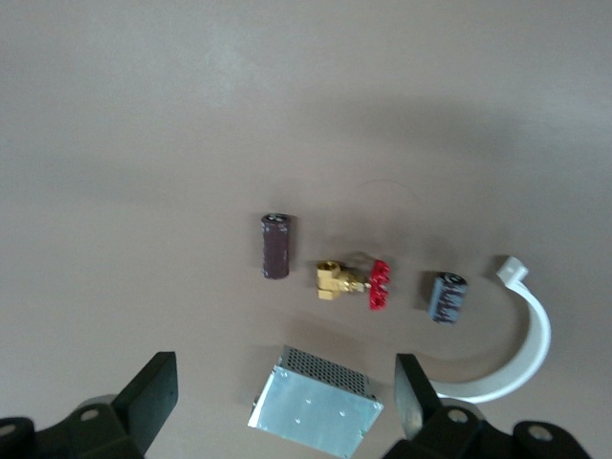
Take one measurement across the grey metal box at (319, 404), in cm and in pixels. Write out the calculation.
Actual span ≈ 13.1 cm
Opposite edges: (265, 384), (371, 424)
Span in the image = √((371 − 265)² + (424 − 384)²) = 113 px
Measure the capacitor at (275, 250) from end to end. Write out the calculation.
Actual span ≈ 6.6 cm
Opposite edges: (275, 213), (275, 278)
Span in the image = 278 − 213 = 65 px
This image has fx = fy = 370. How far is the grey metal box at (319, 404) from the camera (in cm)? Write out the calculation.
Depth = focal length × actual span ÷ span in the image = 370 × 13.1 ÷ 113 = 42.9 cm
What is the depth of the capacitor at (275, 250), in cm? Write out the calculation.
Depth = focal length × actual span ÷ span in the image = 370 × 6.6 ÷ 65 = 37.6 cm
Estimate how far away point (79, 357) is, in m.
0.465
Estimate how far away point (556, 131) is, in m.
0.335
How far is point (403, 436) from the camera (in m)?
0.474
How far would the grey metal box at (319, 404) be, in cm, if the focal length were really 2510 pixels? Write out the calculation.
Depth = focal length × actual span ÷ span in the image = 2510 × 13.1 ÷ 113 = 291.0 cm
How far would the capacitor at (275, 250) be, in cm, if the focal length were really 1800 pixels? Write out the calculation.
Depth = focal length × actual span ÷ span in the image = 1800 × 6.6 ÷ 65 = 182.8 cm
